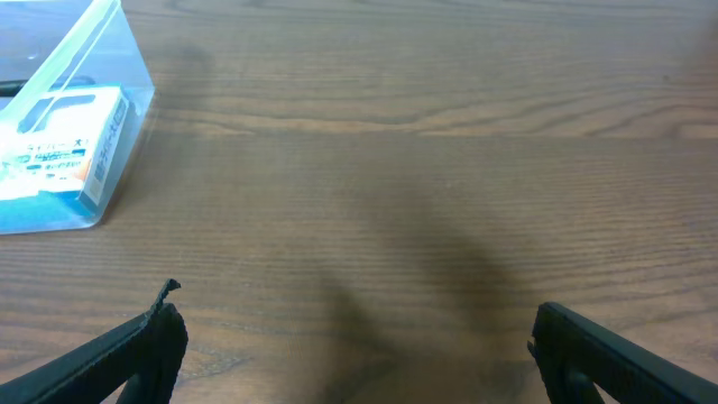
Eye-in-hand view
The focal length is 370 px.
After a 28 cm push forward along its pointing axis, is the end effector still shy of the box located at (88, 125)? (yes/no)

No

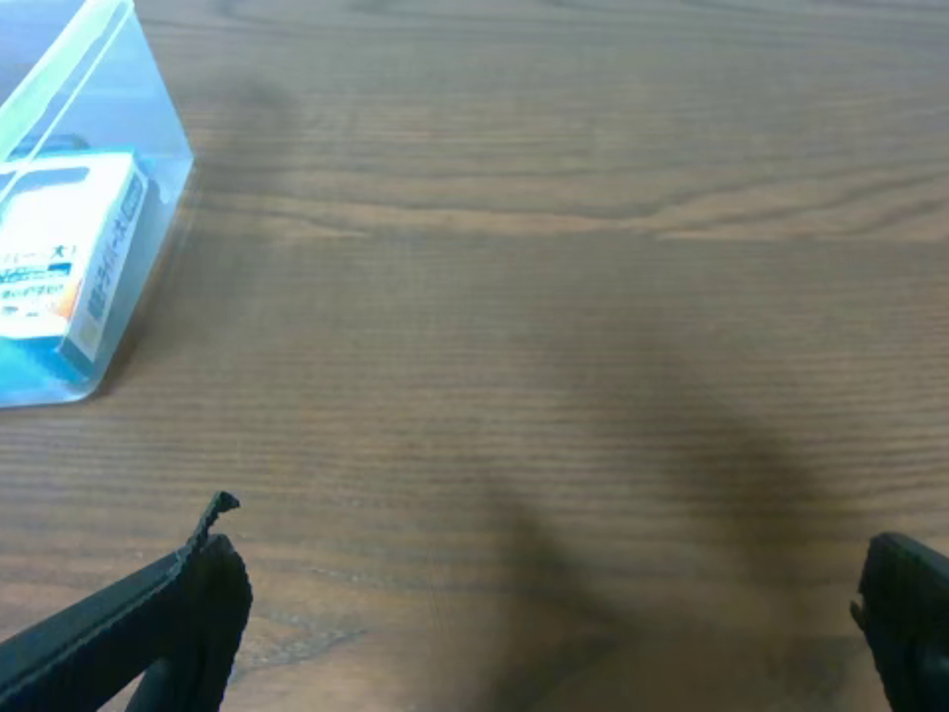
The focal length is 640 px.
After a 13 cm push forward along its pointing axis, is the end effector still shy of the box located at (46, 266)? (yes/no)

Yes

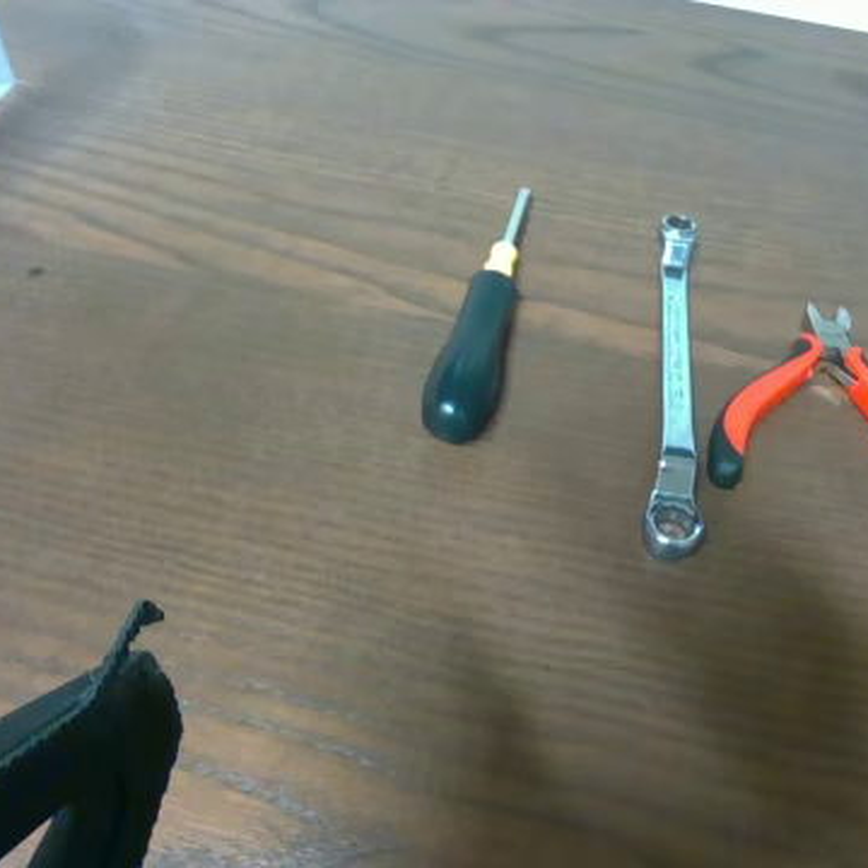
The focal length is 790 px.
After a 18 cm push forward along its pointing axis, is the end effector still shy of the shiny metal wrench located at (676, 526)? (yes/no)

No

